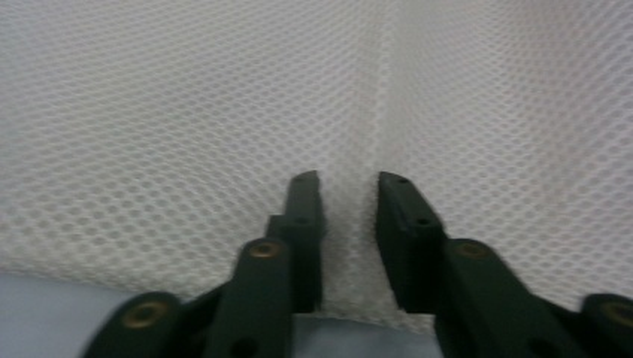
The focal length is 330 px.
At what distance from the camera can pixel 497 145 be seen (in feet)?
0.403

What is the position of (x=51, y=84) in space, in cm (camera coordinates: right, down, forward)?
(-9.6, -3.4, 11.6)

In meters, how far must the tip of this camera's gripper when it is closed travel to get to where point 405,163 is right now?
0.027

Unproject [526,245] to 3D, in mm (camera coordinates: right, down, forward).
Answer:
(64, 20, 99)

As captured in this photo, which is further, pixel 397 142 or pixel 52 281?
pixel 397 142

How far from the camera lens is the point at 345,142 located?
0.385ft

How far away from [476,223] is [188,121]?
10.3cm

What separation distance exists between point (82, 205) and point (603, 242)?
0.156m

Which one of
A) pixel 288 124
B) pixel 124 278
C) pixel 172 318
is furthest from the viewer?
pixel 288 124

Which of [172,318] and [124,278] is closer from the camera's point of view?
[172,318]

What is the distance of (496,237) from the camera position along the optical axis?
0.323ft

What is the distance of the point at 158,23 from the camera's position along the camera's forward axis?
139 mm

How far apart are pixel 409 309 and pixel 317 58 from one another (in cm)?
10.6

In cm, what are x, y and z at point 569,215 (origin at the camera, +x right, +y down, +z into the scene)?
(8.2, 1.2, 10.5)

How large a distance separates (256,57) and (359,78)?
44mm

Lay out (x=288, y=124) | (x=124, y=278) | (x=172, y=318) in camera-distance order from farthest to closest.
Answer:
1. (x=288, y=124)
2. (x=124, y=278)
3. (x=172, y=318)

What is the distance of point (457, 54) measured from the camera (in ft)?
0.504

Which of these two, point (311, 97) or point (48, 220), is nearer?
point (48, 220)

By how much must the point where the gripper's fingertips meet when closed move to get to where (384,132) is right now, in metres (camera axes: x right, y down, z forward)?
(0.016, -0.025, 0.009)

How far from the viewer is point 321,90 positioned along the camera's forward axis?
5.09 inches

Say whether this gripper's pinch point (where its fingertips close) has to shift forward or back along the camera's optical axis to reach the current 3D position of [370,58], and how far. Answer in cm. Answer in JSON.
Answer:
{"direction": "forward", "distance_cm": 2.8}

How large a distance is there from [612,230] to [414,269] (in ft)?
0.241

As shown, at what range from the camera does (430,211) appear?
0.081 metres

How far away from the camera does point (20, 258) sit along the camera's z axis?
0.084 m

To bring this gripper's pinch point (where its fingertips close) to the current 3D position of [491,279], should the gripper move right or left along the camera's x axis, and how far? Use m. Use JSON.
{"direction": "right", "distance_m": 0.023}

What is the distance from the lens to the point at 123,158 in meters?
0.102
